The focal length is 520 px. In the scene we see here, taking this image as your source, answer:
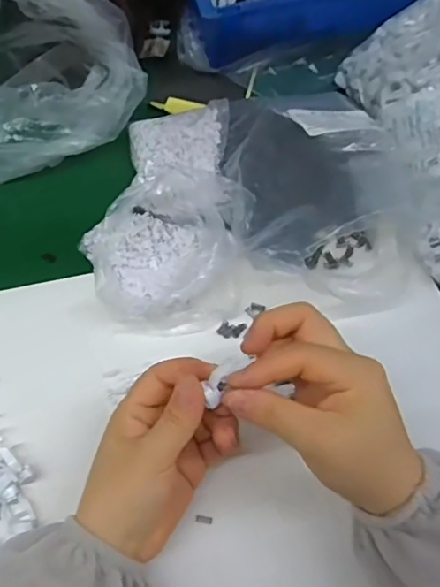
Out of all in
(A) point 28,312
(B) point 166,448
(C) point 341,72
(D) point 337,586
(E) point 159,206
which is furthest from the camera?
(C) point 341,72

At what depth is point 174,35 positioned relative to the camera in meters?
0.561

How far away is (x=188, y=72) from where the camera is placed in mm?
548

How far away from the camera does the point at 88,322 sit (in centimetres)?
40.1

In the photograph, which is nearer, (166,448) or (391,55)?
(166,448)

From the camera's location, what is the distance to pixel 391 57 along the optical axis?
487mm

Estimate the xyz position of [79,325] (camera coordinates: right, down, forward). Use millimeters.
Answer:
(-113, 26, 400)

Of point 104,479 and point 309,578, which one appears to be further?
point 309,578

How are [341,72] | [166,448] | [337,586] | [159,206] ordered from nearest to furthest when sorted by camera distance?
[166,448]
[337,586]
[159,206]
[341,72]

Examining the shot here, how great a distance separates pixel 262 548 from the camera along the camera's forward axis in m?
0.349

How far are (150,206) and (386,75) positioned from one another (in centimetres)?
22.1

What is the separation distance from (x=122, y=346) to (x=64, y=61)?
0.286 m

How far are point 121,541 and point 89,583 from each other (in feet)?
0.091

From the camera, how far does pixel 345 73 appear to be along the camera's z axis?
1.731 ft

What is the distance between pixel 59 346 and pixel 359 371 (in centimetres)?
22.1

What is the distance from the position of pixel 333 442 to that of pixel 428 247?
0.705 ft

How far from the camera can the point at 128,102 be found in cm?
46.5

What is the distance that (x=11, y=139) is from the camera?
45.0cm

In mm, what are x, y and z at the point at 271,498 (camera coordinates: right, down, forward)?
(32, 138, 355)

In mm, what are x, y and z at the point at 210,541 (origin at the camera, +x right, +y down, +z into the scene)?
(-8, 167, 347)

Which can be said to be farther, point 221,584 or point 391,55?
point 391,55

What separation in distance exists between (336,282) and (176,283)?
0.397 ft

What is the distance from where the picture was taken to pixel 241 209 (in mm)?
425
